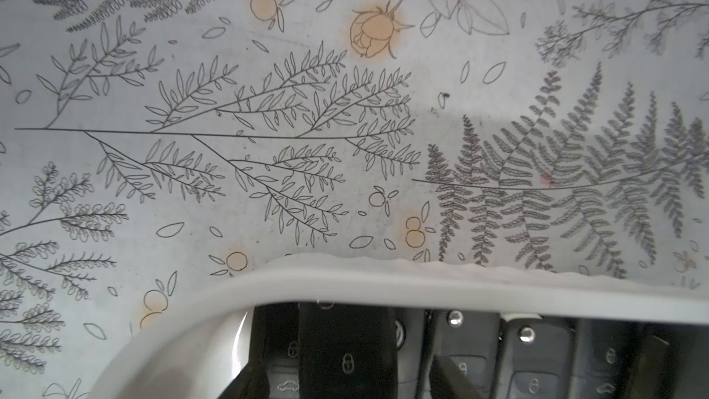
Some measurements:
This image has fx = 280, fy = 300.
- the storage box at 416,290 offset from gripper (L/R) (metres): 0.015 right
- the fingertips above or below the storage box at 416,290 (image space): below
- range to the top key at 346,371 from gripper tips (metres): 0.005
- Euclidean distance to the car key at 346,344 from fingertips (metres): 0.011
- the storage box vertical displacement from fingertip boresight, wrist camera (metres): 0.046 up
